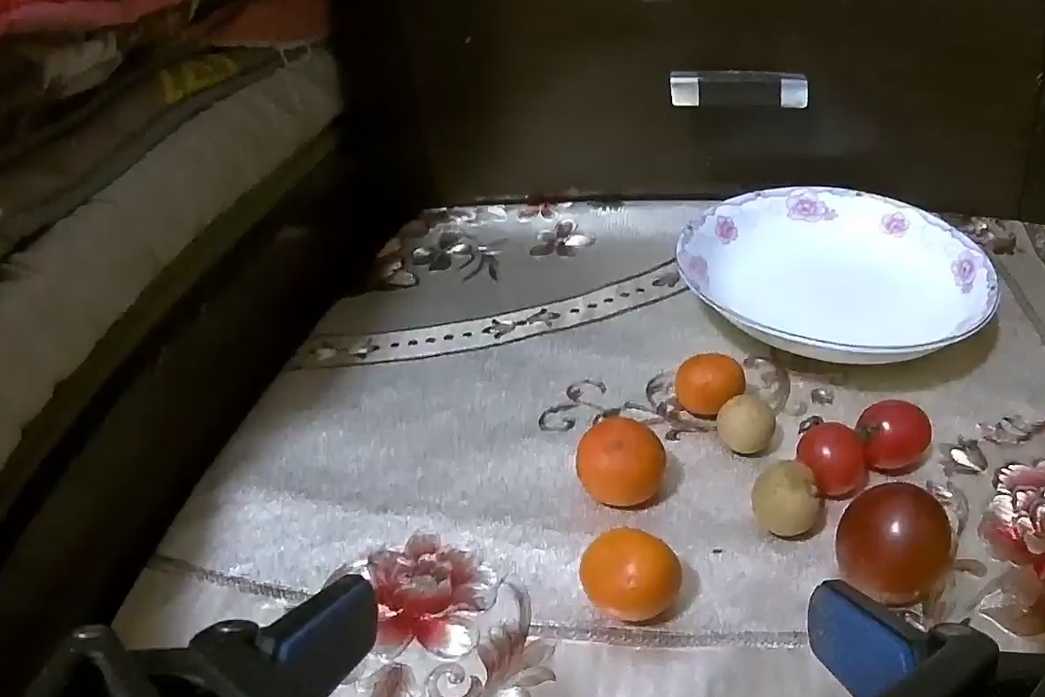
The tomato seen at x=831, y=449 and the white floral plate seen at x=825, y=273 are 6 in apart.
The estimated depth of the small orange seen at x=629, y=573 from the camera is 8 in.
